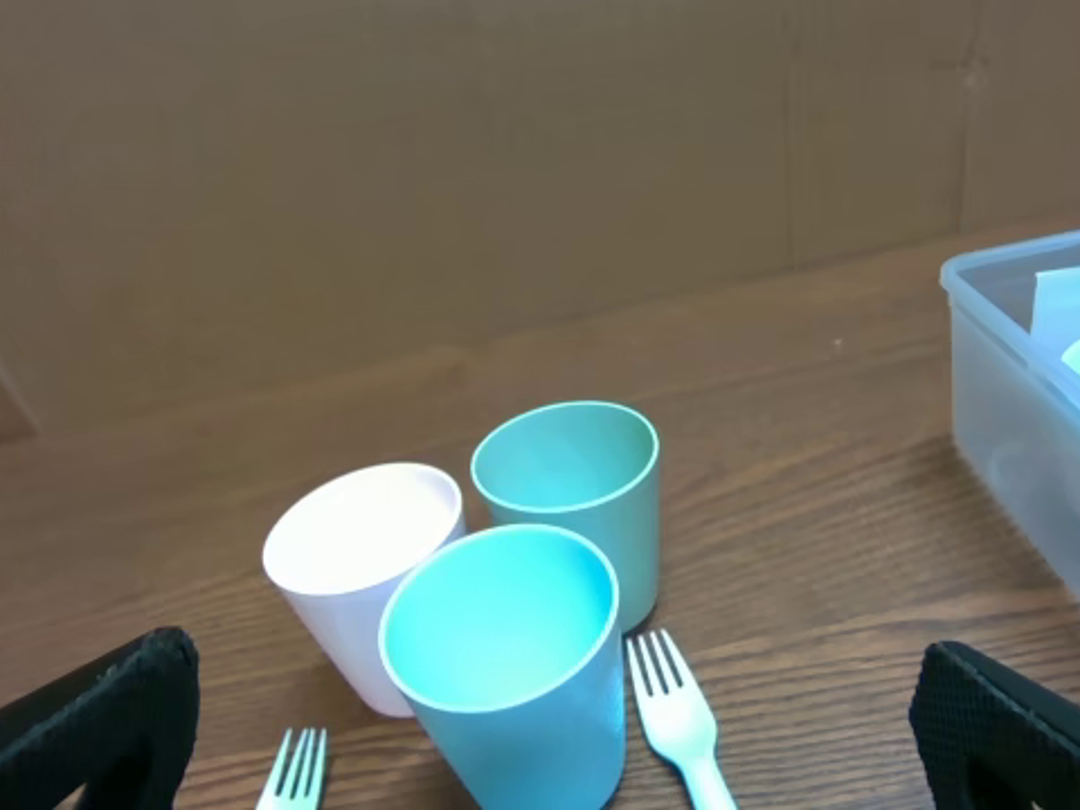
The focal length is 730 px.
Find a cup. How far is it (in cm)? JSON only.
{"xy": [358, 532], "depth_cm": 30.2}
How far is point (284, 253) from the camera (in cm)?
56.3
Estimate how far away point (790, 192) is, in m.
0.58
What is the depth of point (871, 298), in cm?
54.5
